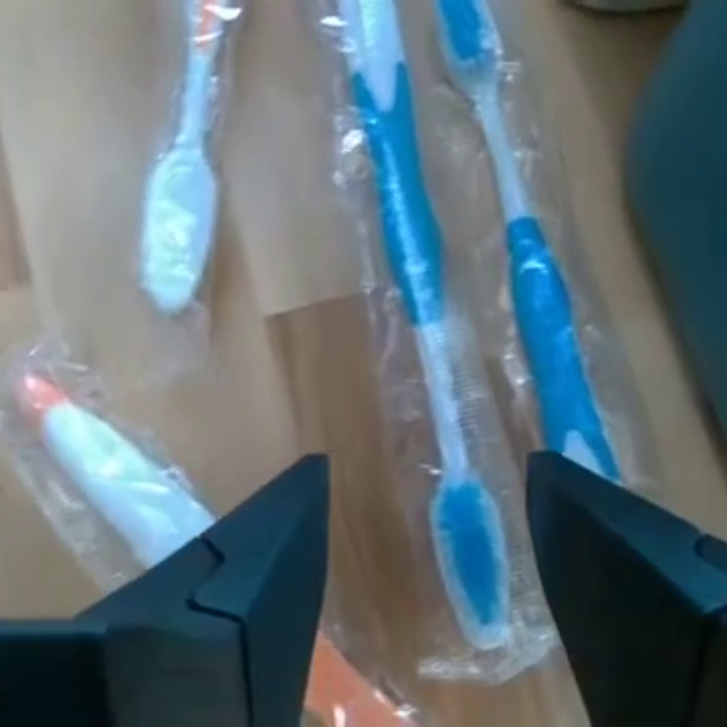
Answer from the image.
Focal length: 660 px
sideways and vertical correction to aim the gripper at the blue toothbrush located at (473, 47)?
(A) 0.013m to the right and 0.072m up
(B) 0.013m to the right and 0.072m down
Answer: A
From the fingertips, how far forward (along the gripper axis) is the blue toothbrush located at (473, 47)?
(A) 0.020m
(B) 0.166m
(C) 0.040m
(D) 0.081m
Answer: D
